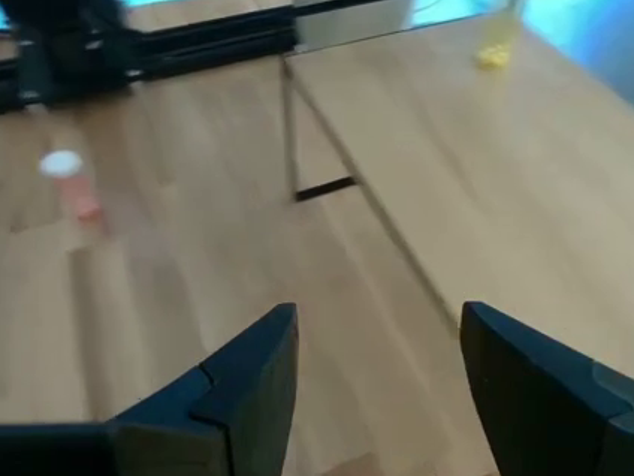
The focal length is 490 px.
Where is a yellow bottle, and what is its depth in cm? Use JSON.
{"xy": [503, 38], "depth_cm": 37.1}
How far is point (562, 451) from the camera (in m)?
0.067
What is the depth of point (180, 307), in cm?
38.5
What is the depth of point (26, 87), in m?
0.504
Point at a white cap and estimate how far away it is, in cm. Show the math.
Position in the image: (60, 163)
Edges: (41, 163), (81, 163)
Size in pixels = 81 - 41 = 40 px
Physical size ≈ 3.2 cm
Distance from the camera = focal length * physical size / size in pixels = 490 * 3.2 / 40 = 39.2 cm
